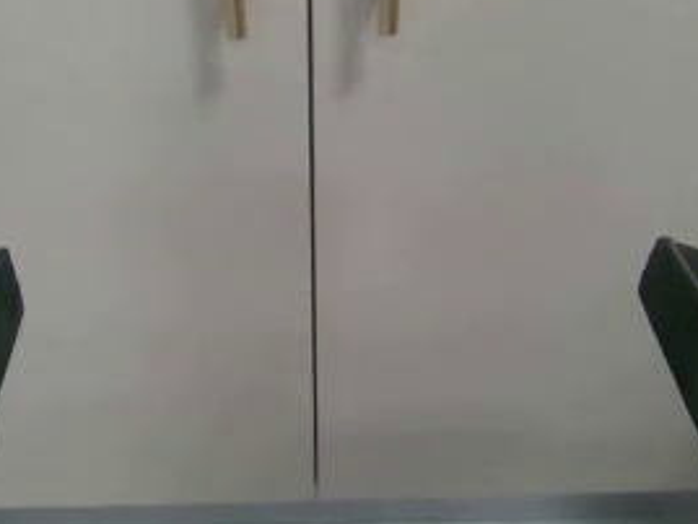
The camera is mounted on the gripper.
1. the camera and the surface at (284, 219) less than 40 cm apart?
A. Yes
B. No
B.
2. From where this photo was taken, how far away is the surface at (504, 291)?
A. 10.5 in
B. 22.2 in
B.
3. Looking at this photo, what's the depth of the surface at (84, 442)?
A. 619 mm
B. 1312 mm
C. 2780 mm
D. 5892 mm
A.
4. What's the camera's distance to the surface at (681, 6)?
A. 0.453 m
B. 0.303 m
A.
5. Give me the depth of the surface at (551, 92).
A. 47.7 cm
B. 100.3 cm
A.
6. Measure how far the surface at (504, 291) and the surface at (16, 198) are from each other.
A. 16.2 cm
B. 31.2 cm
B.
